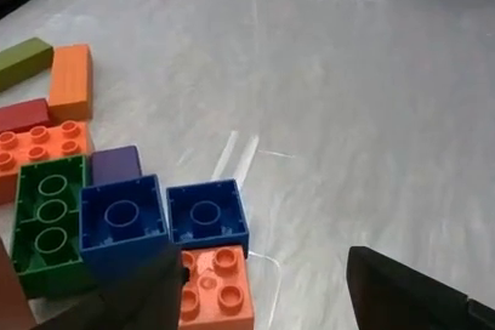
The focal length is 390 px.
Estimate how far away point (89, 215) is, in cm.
15.8
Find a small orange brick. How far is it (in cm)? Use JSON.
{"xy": [70, 97], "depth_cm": 23.9}
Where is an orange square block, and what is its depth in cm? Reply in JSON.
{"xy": [216, 308], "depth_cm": 14.3}
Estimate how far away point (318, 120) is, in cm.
24.5
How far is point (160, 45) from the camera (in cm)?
30.7
